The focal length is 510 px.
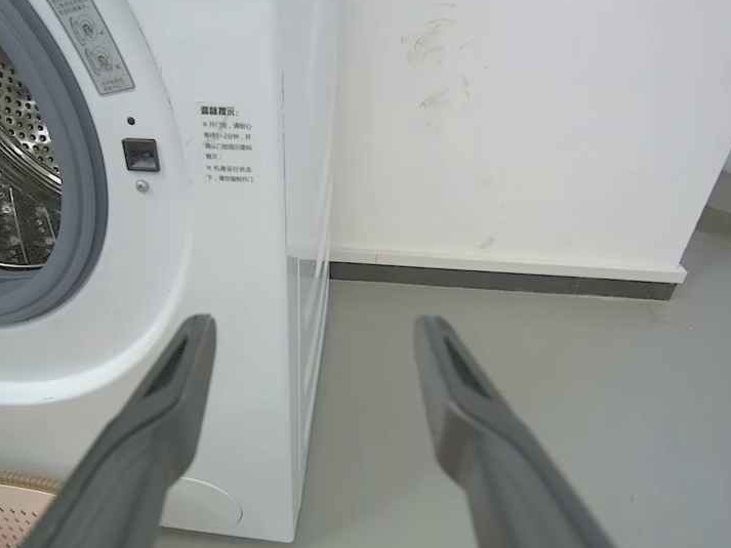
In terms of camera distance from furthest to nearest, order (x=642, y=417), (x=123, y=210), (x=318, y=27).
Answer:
1. (x=642, y=417)
2. (x=318, y=27)
3. (x=123, y=210)

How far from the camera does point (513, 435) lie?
82mm

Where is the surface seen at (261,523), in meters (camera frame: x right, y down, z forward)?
(-0.117, 0.284, 0.549)

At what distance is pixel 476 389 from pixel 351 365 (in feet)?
2.599

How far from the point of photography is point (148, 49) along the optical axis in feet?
0.956

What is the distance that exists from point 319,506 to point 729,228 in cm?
121.2

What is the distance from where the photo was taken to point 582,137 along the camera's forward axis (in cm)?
90.2

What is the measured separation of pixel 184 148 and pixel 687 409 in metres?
0.848

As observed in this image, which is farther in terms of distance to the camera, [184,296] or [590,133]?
[590,133]

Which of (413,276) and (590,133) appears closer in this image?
(590,133)

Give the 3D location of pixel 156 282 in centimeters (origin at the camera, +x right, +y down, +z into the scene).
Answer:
(-16.6, 0.6, 38.5)

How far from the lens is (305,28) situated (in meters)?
0.367

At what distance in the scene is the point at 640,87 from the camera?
85.5cm

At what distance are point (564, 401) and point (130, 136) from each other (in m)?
0.745

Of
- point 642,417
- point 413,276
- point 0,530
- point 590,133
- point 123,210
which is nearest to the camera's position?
point 123,210

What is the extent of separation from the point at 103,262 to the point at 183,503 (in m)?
0.305

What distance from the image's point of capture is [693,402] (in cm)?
83.3

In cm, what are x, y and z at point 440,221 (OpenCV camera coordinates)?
(14.0, -10.0, 99.8)

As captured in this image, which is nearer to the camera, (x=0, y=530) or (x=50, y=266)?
(x=50, y=266)

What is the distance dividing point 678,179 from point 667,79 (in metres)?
0.179

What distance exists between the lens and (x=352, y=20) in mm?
808

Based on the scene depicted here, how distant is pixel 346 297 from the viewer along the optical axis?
1.038 metres

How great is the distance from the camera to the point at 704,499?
684 mm
